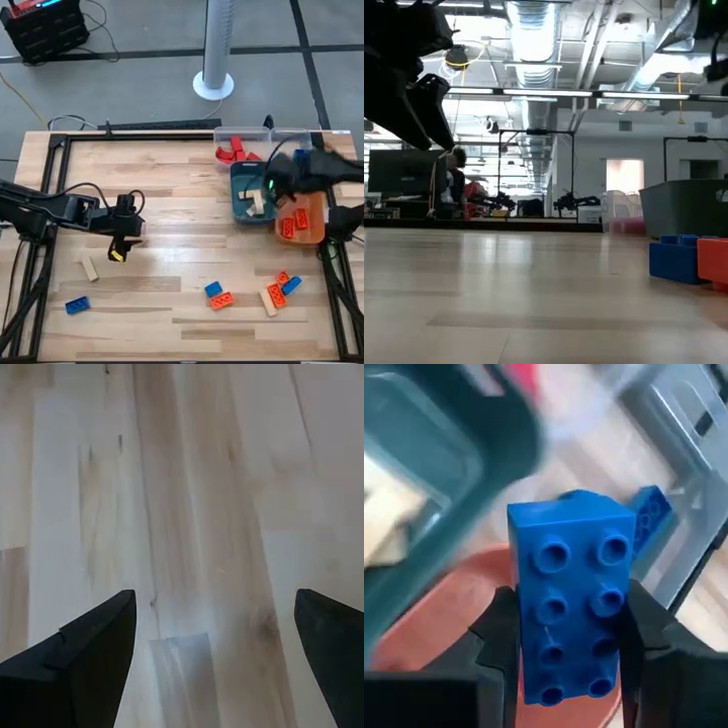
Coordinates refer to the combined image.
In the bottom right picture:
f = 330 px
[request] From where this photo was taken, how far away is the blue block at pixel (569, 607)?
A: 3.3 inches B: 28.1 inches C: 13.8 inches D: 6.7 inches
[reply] A
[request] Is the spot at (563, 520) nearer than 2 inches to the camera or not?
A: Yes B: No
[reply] B
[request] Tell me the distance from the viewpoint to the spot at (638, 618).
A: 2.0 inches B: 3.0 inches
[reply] B
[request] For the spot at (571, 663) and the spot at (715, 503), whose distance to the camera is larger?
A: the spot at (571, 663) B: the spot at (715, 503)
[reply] B
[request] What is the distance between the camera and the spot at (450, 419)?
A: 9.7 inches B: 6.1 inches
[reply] A
